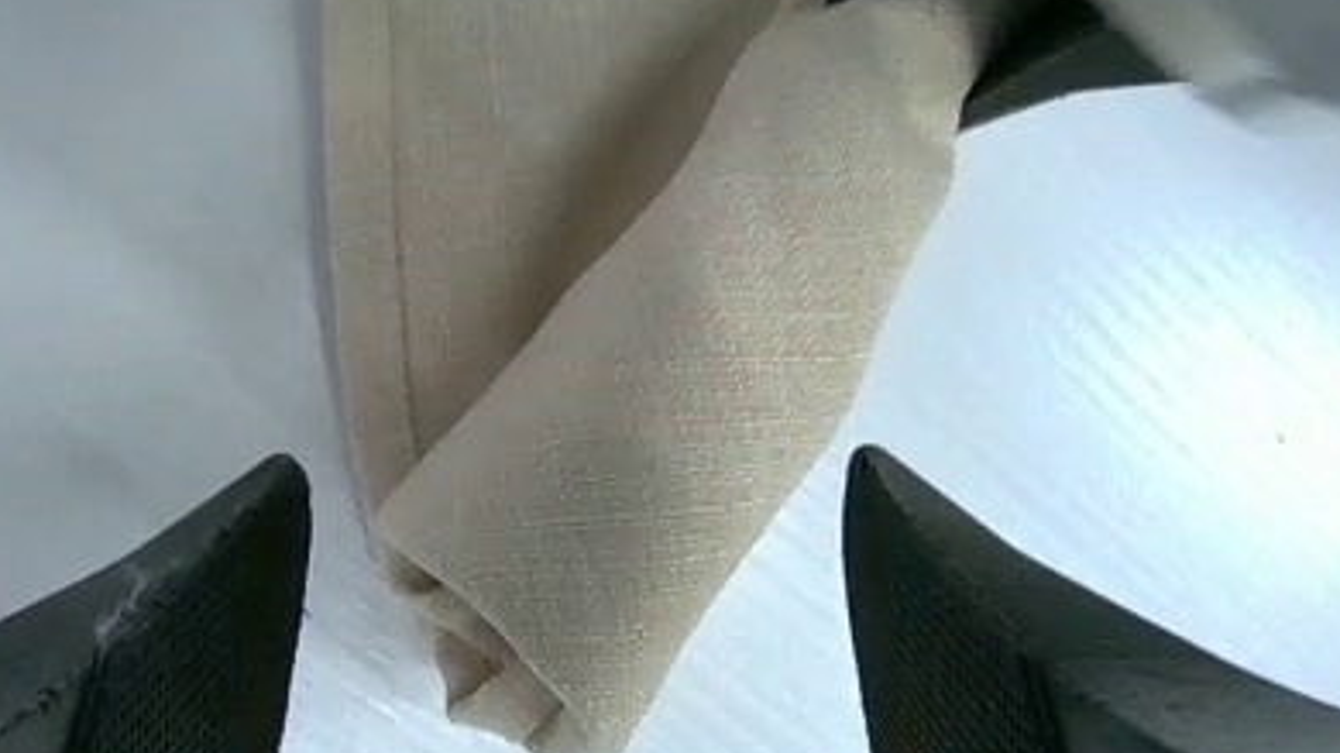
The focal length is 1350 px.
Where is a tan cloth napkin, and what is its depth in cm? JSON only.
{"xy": [578, 324], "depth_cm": 19.1}
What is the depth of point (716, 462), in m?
0.186
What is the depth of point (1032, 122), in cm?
25.8
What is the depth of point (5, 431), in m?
0.184
